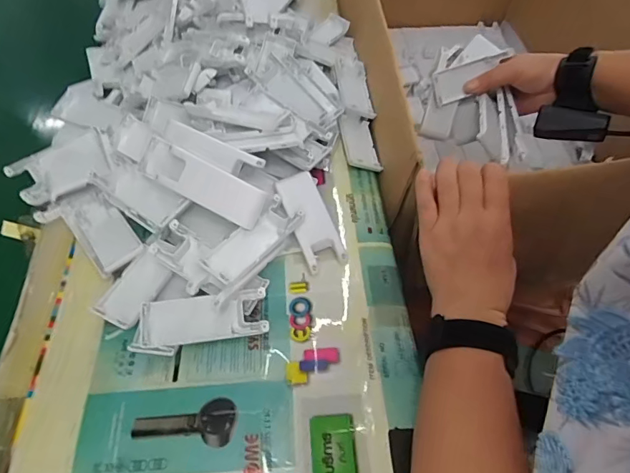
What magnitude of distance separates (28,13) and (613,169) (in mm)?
1338

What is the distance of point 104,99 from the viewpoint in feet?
1.734

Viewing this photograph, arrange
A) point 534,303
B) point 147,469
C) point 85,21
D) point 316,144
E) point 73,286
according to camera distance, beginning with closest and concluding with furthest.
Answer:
point 147,469
point 73,286
point 316,144
point 534,303
point 85,21

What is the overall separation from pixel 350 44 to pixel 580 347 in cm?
49.7

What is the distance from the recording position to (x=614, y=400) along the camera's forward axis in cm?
24.2

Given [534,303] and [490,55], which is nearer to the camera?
[490,55]

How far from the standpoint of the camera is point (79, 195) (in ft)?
1.522

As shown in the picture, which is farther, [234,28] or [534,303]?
[534,303]

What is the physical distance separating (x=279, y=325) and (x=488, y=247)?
18.8 centimetres

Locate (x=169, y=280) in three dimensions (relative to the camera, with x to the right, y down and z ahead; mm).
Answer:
(-132, 40, 405)

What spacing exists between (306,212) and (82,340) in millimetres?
231

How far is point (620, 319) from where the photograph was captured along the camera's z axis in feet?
0.833

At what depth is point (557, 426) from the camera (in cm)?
25.8

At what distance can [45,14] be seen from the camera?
118.5 centimetres

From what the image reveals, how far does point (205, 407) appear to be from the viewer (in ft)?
1.172

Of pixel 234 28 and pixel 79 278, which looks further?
pixel 234 28

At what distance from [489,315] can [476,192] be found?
0.100 m

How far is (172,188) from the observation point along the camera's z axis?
415 mm

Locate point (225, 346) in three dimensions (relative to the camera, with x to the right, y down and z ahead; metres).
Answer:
(-0.077, 0.094, 0.386)

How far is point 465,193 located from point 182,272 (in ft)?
0.837

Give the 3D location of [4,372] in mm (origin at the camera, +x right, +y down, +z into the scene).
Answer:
(-260, 114, 376)

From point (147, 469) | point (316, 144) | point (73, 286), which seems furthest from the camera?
point (316, 144)

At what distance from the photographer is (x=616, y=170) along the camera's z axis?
41.1 cm
